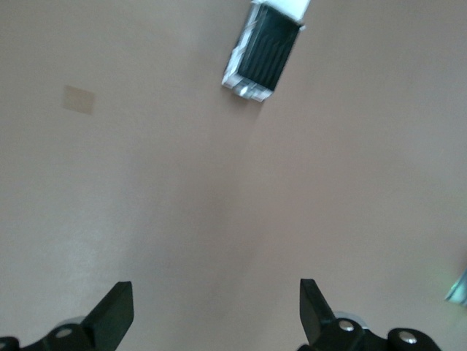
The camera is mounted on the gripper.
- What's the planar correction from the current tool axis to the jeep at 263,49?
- The alignment correction needed for the jeep at 263,49 in the gripper's frame is 3.6 cm right and 17.4 cm up.
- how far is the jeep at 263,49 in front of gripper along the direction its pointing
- About 11.5 cm along the axis.
